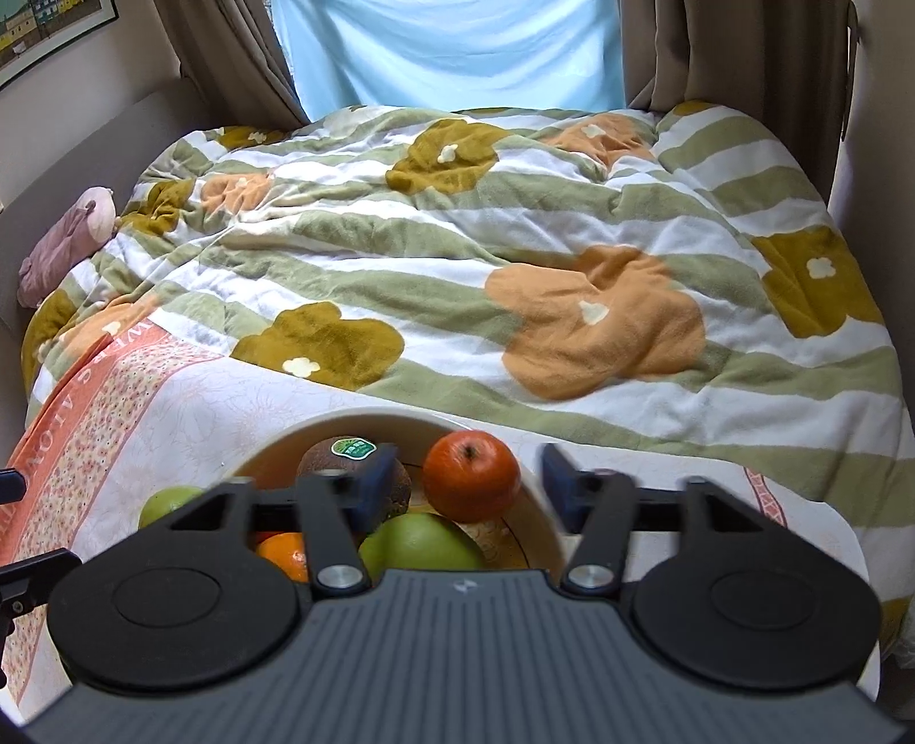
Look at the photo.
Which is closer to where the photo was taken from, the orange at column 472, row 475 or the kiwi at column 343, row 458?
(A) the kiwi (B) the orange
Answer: (B) the orange
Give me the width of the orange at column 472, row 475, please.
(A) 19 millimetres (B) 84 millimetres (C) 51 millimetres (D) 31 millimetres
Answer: (D) 31 millimetres
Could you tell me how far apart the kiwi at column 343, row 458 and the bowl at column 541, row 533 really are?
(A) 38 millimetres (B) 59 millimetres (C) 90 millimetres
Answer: (C) 90 millimetres
